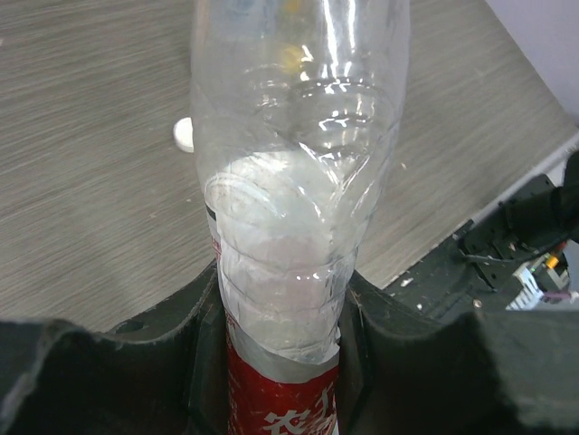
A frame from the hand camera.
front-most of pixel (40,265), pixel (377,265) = Pixel (40,265)
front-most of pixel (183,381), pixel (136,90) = Pixel (183,381)
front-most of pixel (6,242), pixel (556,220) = Pixel (6,242)
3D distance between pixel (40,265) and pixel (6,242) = 0.03 m
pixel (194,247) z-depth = 0.31 m
